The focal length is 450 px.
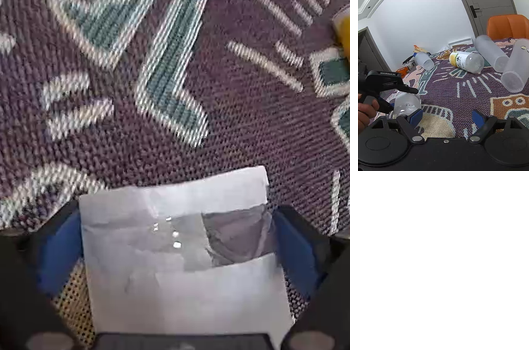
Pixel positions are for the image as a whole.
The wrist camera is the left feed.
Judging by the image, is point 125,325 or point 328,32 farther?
point 328,32

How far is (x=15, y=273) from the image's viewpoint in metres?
0.085

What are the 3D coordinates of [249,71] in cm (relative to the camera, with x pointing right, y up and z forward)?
(4.0, 5.5, 23.5)

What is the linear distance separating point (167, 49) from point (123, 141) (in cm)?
5.3

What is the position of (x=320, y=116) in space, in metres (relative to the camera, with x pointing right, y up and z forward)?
(0.090, 0.035, 0.266)

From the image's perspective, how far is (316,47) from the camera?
0.276 m

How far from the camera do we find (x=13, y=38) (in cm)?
16.0

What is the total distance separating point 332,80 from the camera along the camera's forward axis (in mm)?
279

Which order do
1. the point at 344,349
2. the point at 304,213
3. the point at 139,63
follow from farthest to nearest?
1. the point at 304,213
2. the point at 139,63
3. the point at 344,349

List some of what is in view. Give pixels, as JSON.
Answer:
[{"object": "white label", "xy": [179, 247]}]

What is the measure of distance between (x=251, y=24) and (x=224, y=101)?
0.195ft

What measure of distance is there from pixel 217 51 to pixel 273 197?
8.1 cm

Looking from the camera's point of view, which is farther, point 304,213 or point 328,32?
point 328,32

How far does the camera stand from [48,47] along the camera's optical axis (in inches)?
6.64

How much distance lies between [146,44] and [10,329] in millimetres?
157

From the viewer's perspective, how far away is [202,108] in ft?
0.697

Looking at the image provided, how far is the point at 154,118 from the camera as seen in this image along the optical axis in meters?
0.195

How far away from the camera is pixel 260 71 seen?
240mm
